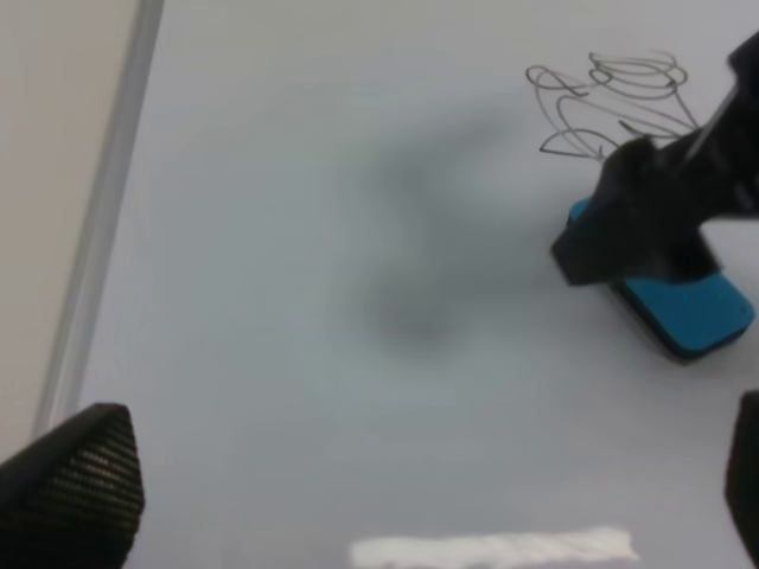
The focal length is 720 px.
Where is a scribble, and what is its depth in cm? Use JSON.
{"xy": [623, 89], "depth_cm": 48.0}
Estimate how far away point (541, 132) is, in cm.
46.1
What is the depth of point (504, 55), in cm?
50.3
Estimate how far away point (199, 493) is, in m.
0.329
